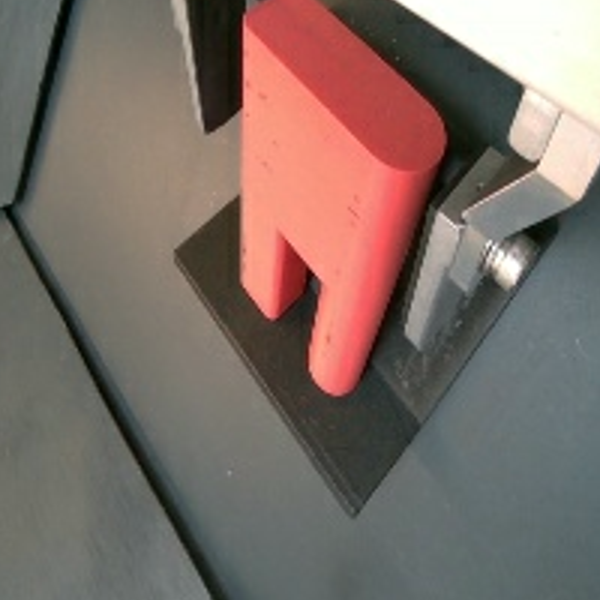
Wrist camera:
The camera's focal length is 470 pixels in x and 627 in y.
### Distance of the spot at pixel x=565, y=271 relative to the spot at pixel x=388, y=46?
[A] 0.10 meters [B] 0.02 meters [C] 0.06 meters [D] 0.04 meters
[A]

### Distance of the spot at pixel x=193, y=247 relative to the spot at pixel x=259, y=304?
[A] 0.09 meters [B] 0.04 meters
[B]

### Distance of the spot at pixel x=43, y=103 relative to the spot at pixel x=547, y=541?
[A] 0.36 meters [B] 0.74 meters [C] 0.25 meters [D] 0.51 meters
[A]

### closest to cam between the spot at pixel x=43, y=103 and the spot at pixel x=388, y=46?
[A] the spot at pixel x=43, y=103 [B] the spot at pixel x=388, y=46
[B]

